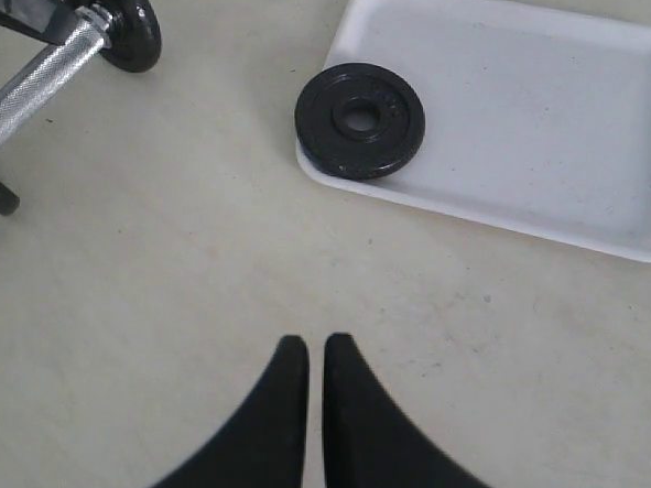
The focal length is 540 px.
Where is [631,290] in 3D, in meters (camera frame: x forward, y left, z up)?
(0.339, -0.188, -0.028)

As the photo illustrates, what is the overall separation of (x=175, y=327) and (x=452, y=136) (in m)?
0.23

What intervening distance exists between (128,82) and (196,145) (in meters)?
0.09

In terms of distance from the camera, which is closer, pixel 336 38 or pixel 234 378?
pixel 234 378

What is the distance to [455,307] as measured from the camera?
1.112ft

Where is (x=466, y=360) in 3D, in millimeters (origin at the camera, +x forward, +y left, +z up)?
(326, -83, -69)

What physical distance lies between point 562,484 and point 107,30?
0.40m

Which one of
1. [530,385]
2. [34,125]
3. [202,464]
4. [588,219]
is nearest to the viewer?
[202,464]

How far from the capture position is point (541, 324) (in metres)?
0.33

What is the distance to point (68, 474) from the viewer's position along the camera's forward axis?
309 millimetres

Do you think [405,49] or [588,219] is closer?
[588,219]

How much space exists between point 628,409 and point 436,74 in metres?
0.26

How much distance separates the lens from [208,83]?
420 mm

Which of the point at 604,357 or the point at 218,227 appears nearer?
the point at 604,357

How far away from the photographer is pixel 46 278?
35.9cm

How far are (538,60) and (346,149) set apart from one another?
170 millimetres

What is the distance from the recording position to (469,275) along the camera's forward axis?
1.138 ft

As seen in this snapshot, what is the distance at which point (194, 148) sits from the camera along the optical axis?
1.299 ft

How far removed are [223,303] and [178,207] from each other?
79 mm

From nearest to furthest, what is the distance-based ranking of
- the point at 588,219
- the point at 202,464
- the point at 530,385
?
the point at 202,464 < the point at 530,385 < the point at 588,219

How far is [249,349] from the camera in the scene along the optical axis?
1.095ft

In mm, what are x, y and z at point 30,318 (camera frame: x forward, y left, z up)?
(348, 188, -47)

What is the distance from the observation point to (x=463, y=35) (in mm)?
424
